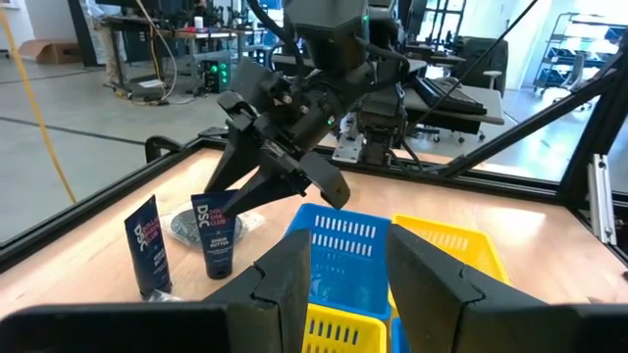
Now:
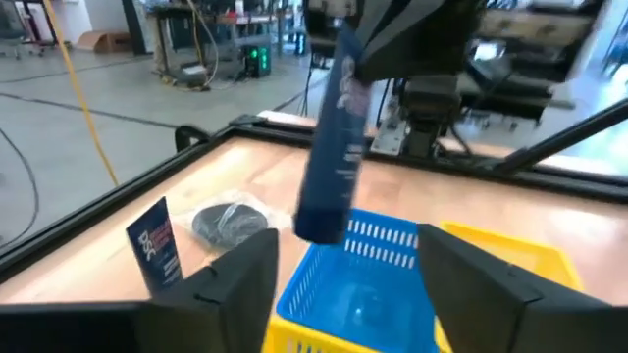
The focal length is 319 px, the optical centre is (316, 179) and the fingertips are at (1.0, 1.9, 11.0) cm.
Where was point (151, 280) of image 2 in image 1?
[141, 271]
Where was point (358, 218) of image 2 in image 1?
[324, 214]
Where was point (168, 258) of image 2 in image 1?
[157, 250]
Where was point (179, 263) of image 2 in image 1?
[165, 255]
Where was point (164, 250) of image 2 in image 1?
[153, 243]
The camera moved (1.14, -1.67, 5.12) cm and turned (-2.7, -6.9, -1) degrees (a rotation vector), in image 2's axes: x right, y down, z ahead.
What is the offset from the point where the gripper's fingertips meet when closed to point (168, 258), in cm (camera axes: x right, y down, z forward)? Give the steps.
Same point in image 1: (157, 250)
Lens distortion: small
With the camera's turn undone = (157, 250) rotated by (2.7, 6.9, 1) degrees = (203, 229)
Shift in x = 203 - 168 = 35 px
Pixels from centre = 203 - 316 = -113 px
Depth = (focal length · move right - pixels from centre · move ahead) / shift = (319 · 1.14 - (-113) · 5.12) / 35 = (363.66 - (-578.56)) / 35 = 942.22 / 35 = 26.9 cm
Right of the camera = (x - centre x) · depth / focal length = (168 - 316) · 26.9 / 319 = -12.5 cm
Down from the camera = (y - centre y) · depth / focal length = (258 - 179) · 26.9 / 319 = 6.7 cm
From the fingertips = (right, down, depth) - fingertips = (-12.5, 6.7, 26.9) - (1.0, 1.9, 11.0) = (-13.5, 4.8, 15.9) cm
Between the fingers? no
